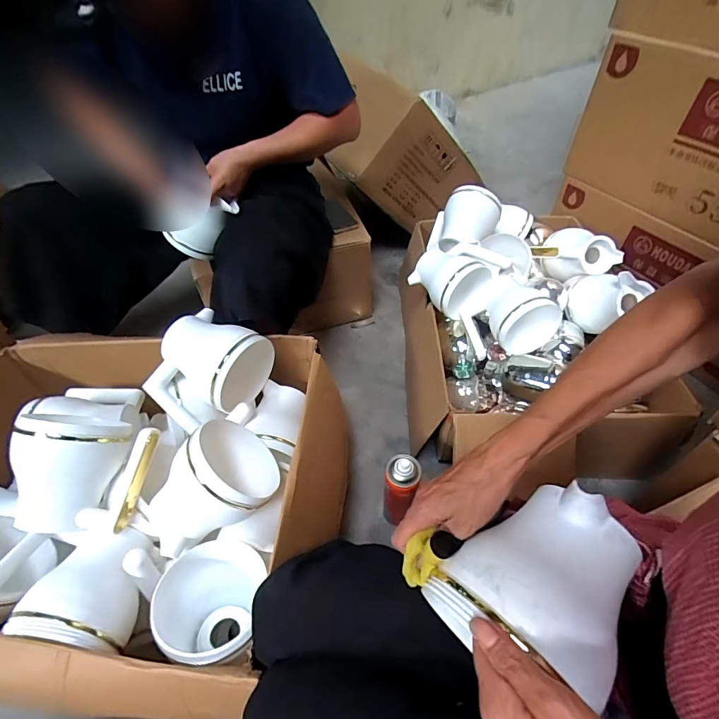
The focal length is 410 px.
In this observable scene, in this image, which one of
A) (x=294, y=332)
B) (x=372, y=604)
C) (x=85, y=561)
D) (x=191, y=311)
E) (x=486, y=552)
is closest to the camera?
(x=486, y=552)

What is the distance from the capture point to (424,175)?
1188 mm

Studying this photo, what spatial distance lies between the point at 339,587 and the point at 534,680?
218 mm

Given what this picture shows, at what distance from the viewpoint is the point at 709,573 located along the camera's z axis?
0.23 meters

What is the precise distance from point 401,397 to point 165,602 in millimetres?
673

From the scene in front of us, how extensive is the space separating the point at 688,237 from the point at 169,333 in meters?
1.15

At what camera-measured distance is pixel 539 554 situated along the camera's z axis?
1.019ft

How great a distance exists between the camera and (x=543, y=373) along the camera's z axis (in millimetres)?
820

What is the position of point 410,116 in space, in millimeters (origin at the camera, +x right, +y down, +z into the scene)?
(125, -590, 995)

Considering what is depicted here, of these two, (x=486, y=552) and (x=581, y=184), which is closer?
(x=486, y=552)

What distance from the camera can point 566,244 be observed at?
40.67 inches

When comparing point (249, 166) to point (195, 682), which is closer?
point (195, 682)

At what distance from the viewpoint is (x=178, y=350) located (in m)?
0.67

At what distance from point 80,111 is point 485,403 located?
102.3 cm

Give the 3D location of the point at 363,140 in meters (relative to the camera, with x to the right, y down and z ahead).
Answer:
(0.010, -0.540, 1.011)

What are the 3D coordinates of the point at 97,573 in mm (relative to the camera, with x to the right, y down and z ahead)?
(-326, 266, 508)

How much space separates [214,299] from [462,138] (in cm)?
172.2

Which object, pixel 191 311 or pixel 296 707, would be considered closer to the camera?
pixel 296 707

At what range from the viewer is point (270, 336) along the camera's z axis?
727 mm

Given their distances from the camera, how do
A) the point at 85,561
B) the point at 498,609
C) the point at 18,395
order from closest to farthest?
the point at 498,609 → the point at 85,561 → the point at 18,395

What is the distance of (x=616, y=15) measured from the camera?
1.00 meters

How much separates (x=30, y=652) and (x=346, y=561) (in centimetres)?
36.1

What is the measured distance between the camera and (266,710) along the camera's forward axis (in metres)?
0.35
